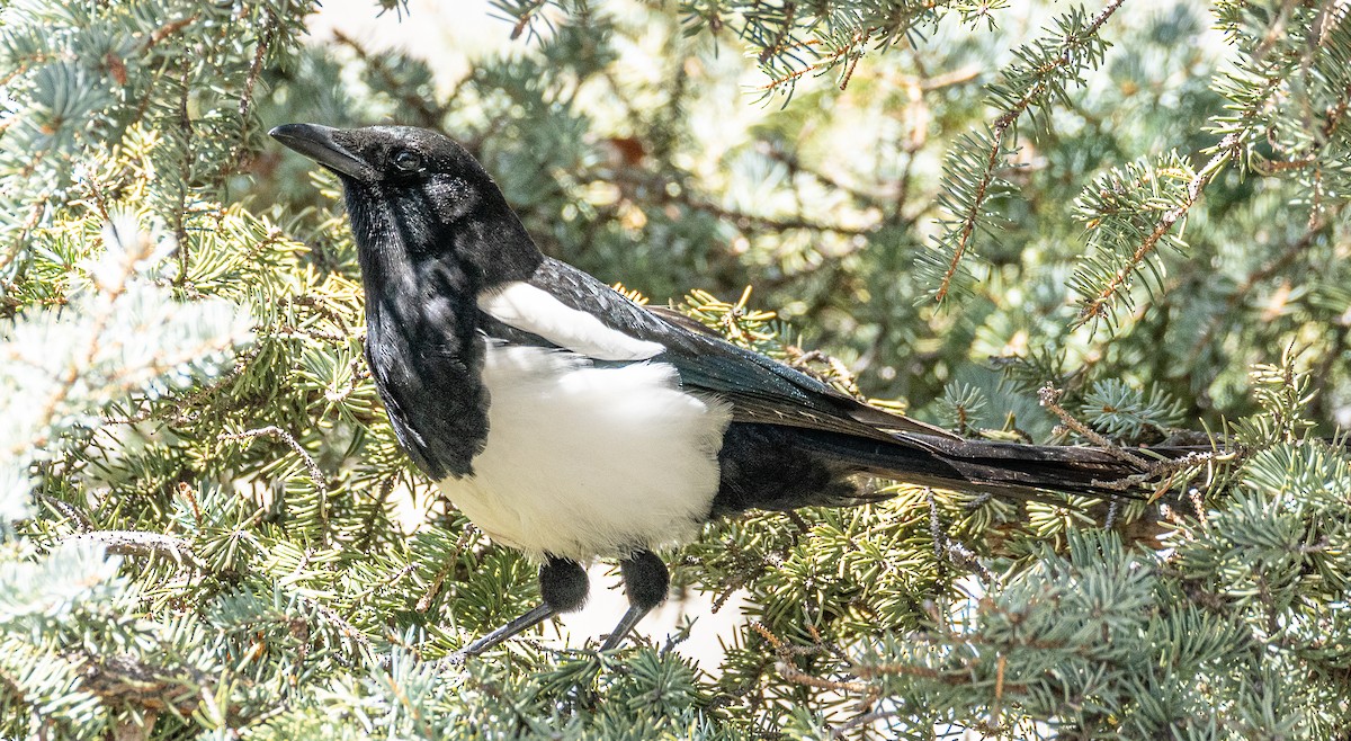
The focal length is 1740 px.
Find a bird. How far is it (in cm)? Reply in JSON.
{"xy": [601, 394], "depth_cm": 72.4}
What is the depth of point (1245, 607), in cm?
62.2
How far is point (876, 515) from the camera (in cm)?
76.8
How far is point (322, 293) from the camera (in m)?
0.79
